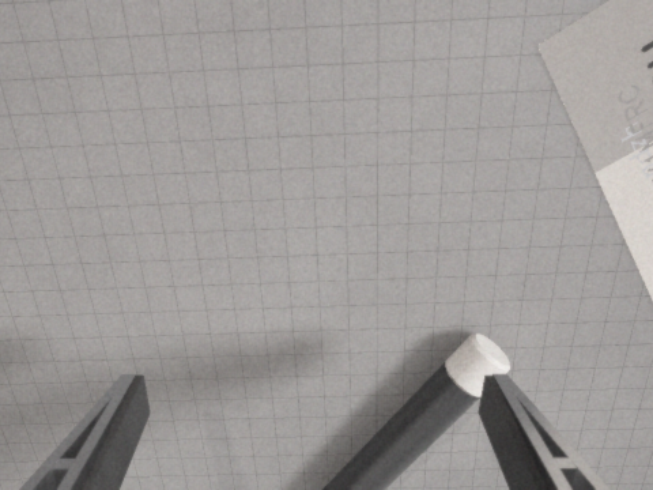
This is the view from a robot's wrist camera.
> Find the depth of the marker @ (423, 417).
5.8in
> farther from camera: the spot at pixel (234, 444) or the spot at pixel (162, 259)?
The spot at pixel (234, 444)
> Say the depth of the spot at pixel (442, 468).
6.7in
